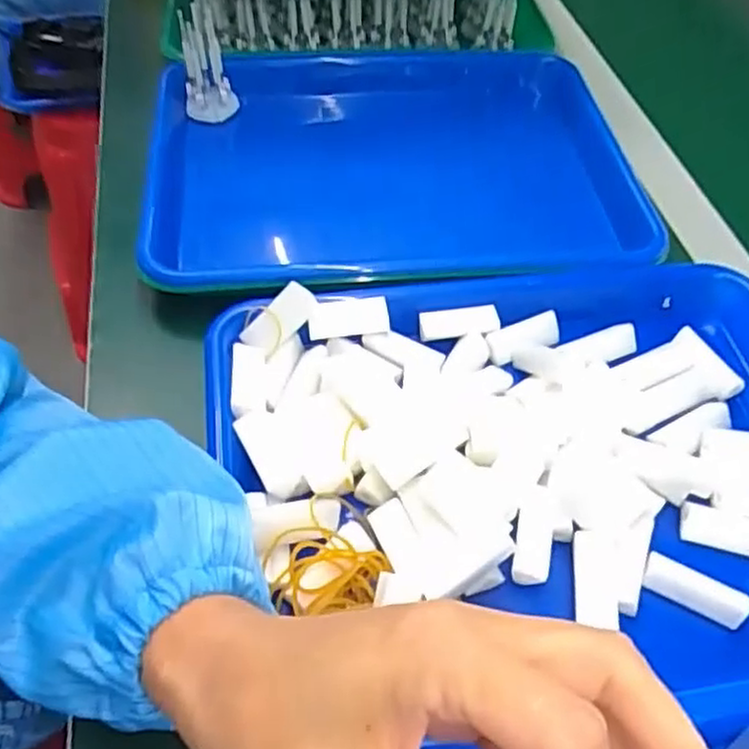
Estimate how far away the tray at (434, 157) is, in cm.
52.4
